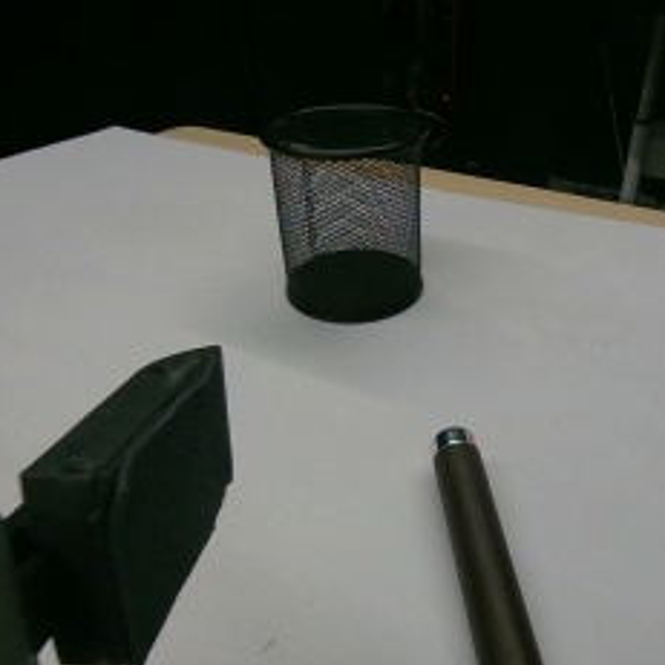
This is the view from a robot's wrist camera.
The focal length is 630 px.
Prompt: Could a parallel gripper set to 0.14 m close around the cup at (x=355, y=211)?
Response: yes

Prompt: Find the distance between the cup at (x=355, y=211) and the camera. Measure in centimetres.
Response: 31.5 cm

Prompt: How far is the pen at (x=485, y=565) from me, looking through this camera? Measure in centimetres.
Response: 20.3 cm

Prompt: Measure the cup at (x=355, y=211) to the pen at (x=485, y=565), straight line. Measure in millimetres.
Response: 186 mm

